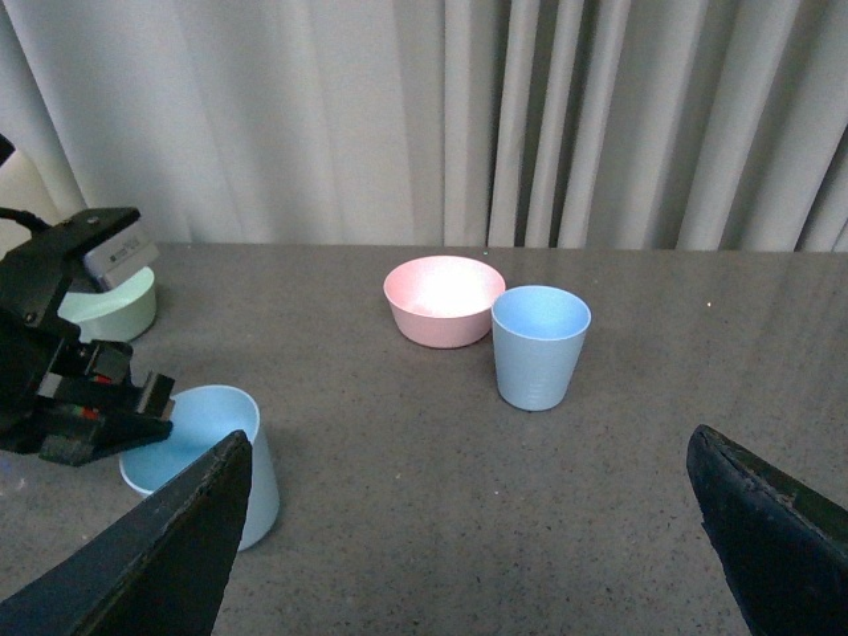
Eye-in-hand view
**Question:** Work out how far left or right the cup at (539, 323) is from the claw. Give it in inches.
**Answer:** 3.5 in right

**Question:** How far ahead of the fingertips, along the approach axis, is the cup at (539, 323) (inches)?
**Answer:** about 12.5 in

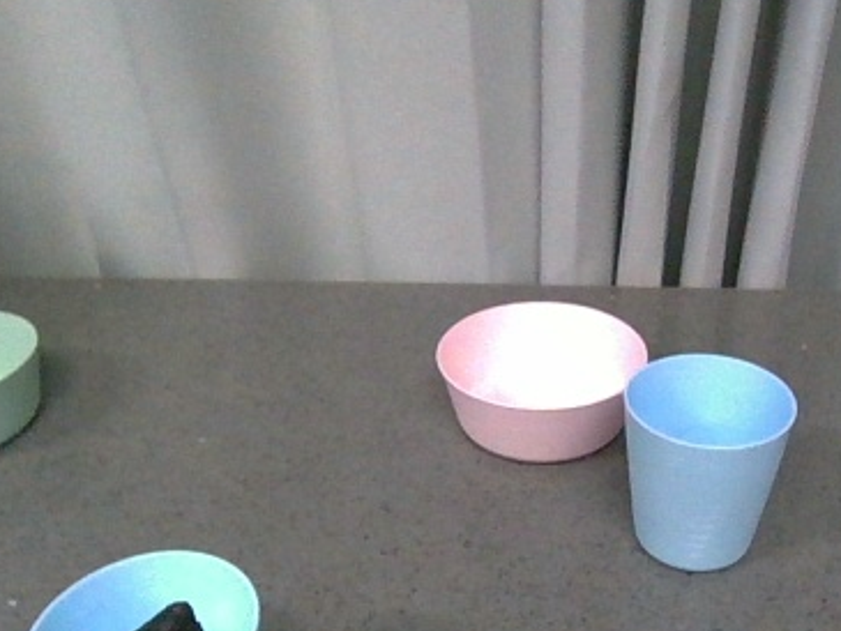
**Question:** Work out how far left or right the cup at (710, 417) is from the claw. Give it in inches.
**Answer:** 3.7 in right

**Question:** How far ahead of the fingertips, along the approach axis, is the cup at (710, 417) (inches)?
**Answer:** about 12.5 in

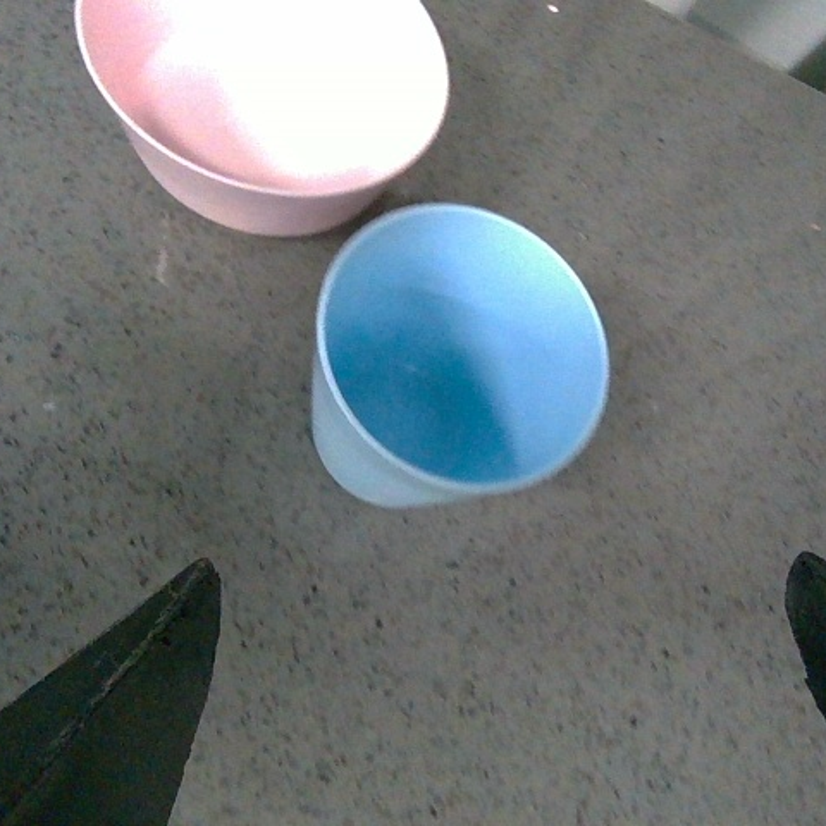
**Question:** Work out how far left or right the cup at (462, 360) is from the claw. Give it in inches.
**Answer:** 0.1 in left

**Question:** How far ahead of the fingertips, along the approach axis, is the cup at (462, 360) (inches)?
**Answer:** about 5.2 in

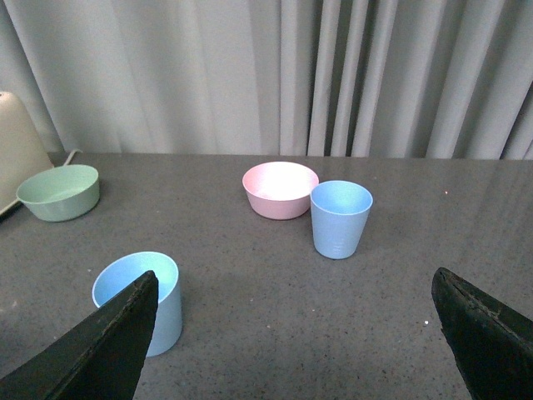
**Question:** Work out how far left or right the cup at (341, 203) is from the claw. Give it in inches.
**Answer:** 3.7 in right

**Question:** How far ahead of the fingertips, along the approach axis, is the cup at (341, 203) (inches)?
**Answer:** about 12.5 in

